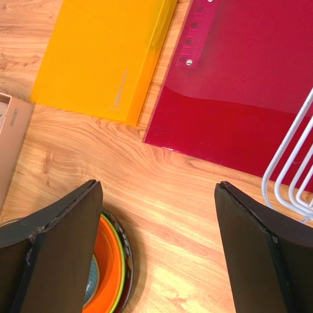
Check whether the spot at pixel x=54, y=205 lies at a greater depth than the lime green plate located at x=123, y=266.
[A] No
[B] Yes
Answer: A
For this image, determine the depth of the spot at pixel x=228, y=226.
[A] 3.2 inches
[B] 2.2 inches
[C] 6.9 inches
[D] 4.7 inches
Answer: D
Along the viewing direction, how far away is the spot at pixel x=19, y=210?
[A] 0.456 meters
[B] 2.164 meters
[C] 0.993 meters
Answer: A
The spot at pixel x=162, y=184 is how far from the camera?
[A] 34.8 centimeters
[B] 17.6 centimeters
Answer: A
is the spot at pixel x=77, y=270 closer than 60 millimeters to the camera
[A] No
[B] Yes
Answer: A
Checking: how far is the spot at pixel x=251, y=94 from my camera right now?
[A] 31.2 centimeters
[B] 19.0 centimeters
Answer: A
